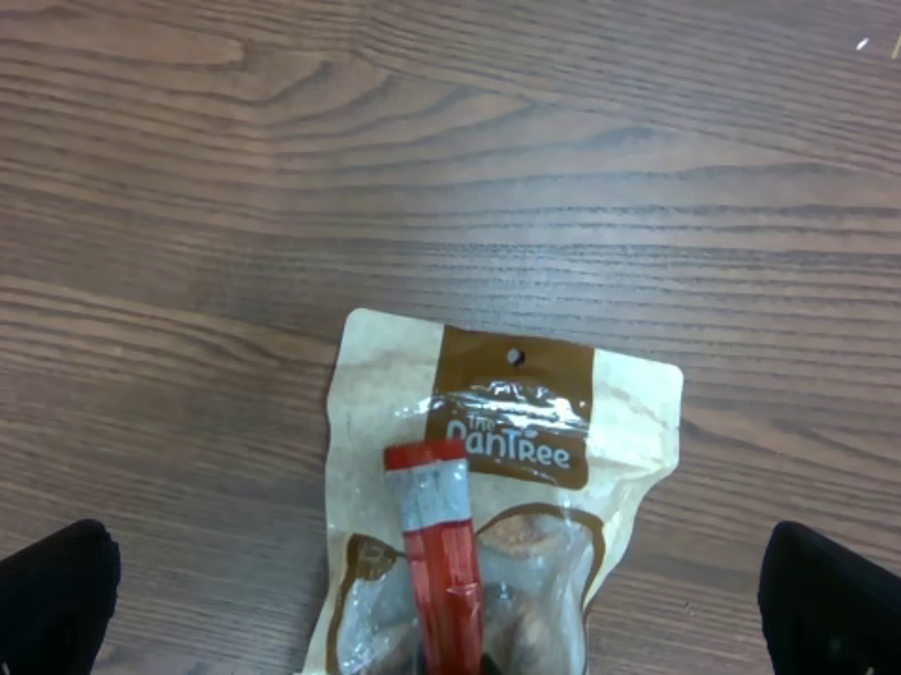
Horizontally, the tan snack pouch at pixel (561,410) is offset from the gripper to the right.
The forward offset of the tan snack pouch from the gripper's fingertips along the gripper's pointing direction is 15.4cm.
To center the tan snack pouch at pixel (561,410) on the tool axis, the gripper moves 5.7cm right and 7.2cm down.
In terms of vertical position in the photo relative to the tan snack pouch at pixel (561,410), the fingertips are further down.
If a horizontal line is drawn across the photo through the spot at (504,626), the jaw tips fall above it.
